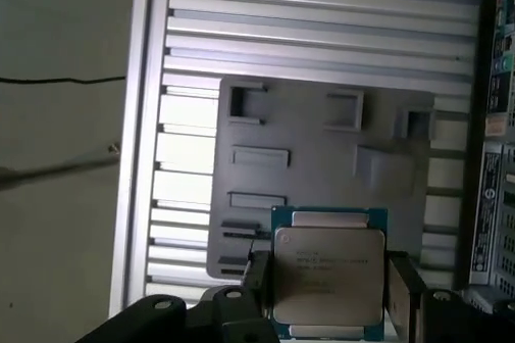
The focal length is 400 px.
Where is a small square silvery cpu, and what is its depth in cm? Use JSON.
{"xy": [328, 249], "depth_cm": 15.6}
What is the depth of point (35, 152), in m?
1.260
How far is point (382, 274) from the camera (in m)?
0.156
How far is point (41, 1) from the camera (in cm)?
125.2
